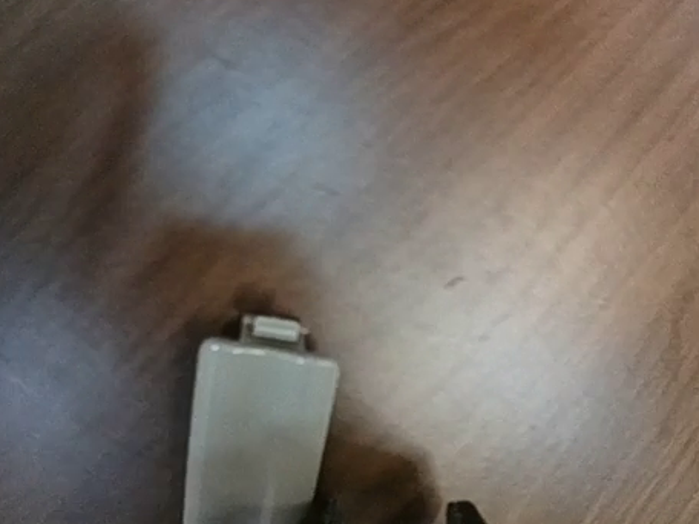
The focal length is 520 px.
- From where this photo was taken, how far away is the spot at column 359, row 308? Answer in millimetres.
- About 96 millimetres
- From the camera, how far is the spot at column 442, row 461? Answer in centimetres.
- About 10.1 centimetres
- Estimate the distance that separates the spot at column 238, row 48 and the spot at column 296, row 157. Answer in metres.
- About 0.023 metres
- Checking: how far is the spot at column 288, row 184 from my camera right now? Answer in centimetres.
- About 9.2 centimetres
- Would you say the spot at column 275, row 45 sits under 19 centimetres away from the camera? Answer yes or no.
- Yes
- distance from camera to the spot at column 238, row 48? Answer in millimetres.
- About 88 millimetres
